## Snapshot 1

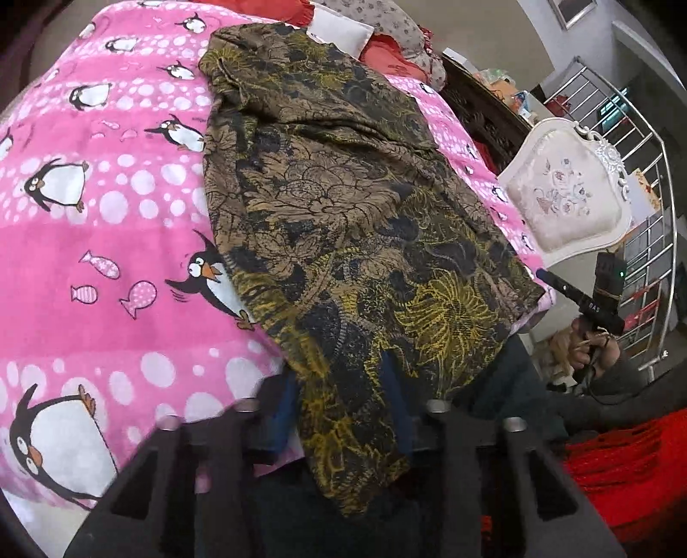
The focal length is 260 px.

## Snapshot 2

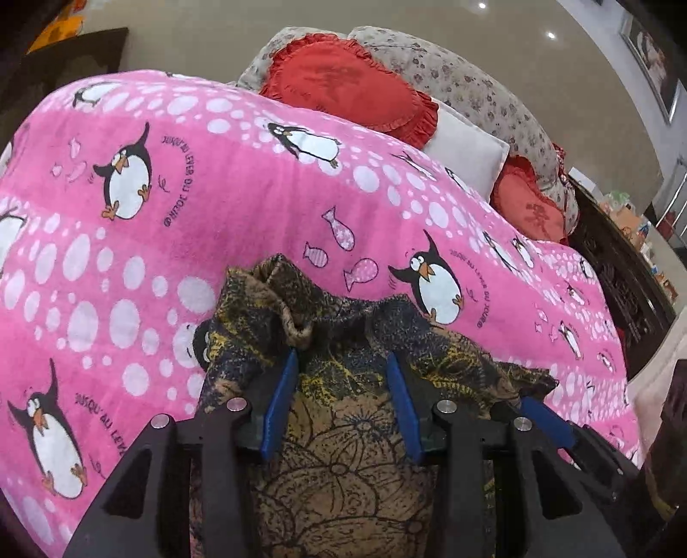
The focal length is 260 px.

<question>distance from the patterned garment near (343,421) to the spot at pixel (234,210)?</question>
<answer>About 0.10 meters</answer>
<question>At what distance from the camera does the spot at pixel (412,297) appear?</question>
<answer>About 0.14 meters</answer>
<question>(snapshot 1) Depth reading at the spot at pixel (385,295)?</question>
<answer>About 0.17 meters</answer>
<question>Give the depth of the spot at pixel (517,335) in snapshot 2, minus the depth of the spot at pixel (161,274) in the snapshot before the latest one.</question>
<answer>0.06 meters</answer>
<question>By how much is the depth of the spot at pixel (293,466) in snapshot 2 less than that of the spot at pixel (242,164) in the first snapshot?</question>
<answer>0.09 meters</answer>
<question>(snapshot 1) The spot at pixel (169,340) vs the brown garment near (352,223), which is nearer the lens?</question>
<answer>The spot at pixel (169,340)</answer>
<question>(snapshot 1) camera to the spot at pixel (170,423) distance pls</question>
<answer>About 0.06 meters</answer>
